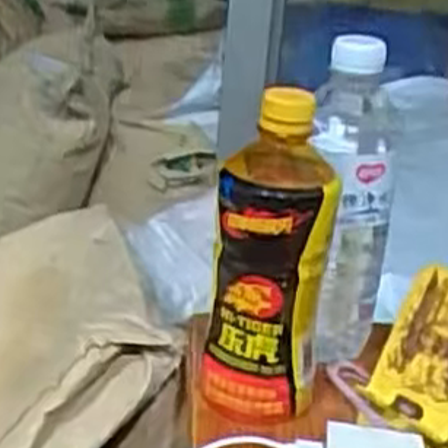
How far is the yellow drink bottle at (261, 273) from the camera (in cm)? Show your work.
Edges: (291, 86), (250, 419)
True size ≈ 19.5 cm
Size in pixels = √((291 - 250)² + (419 - 86)²) = 336 px
Focal length ≈ 980 px
Depth = focal length × true size / size in pixels = 980 × 19.5 / 336 = 56.9 cm
